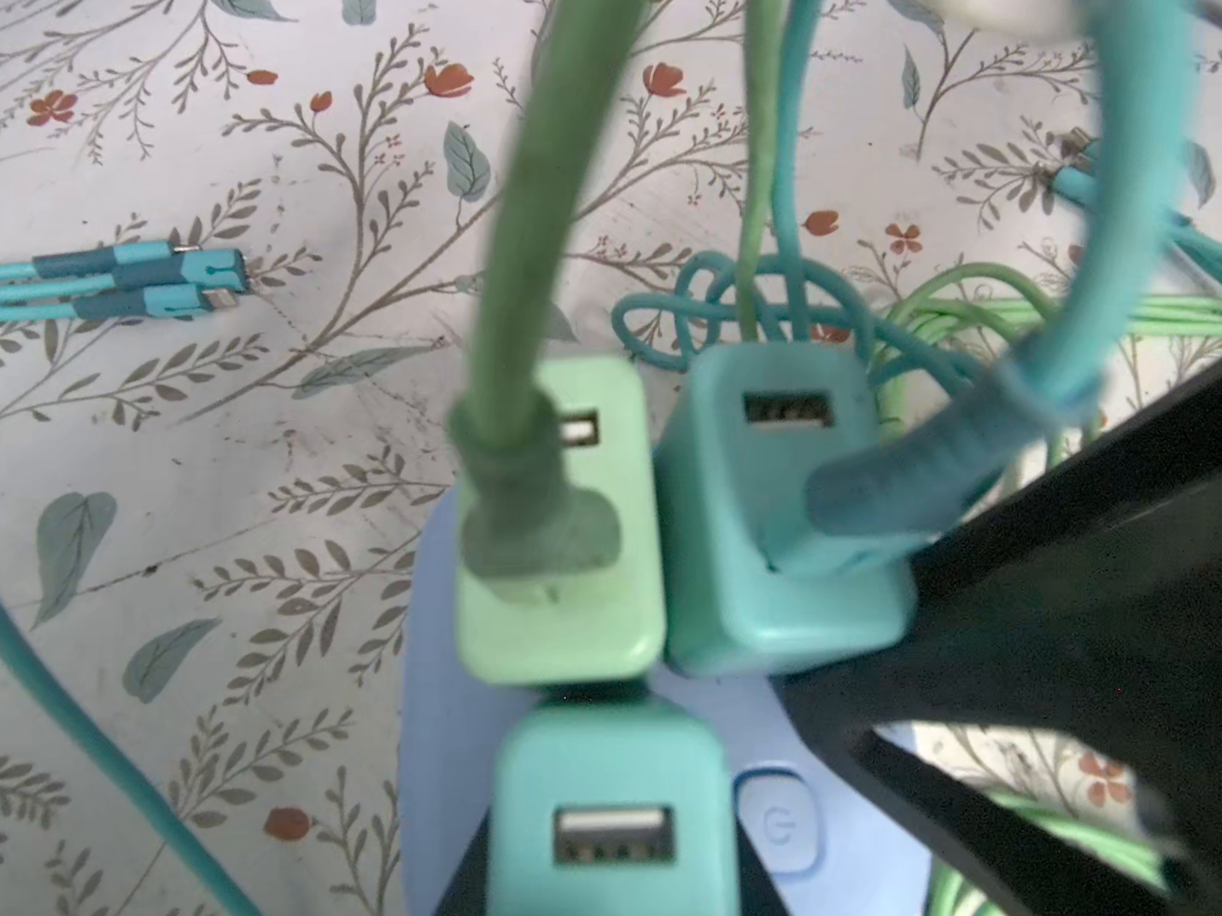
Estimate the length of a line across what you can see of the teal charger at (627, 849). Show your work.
True span ≈ 2.6 cm
Edge pixels: (489, 849), (736, 849)
Apparent span = 736 - 489 = 247 px
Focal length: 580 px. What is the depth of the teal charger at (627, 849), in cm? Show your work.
Distance = focal length · true span / apparent span = 580 · 2.6 / 247 = 6.1 cm
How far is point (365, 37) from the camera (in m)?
0.203
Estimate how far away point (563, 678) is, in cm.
6.6
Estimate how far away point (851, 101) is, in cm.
20.1
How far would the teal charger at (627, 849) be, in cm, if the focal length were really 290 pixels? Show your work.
Distance = focal length · true span / apparent span = 290 · 2.6 / 247 = 3.1 cm
